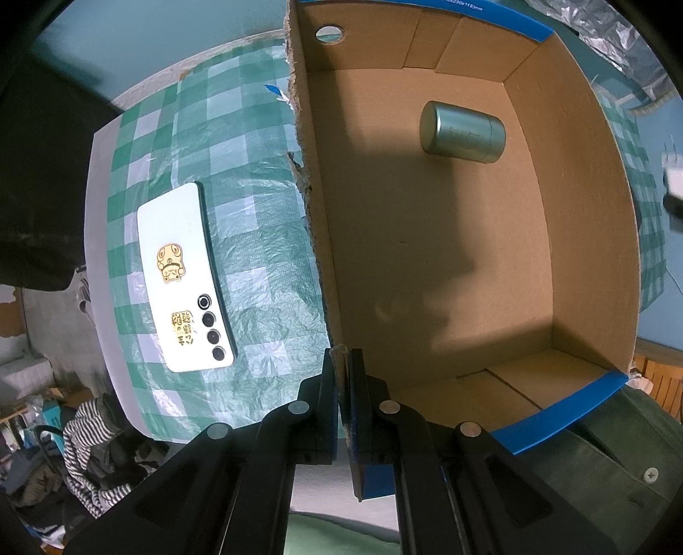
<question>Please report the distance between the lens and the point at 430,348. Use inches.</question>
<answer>8.1 in</answer>
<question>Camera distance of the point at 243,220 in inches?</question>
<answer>7.7 in</answer>
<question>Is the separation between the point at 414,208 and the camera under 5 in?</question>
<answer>no</answer>
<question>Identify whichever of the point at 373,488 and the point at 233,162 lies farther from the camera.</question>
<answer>the point at 233,162</answer>
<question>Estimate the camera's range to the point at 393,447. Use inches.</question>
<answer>2.6 in</answer>
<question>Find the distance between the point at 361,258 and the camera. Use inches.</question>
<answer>7.8 in</answer>
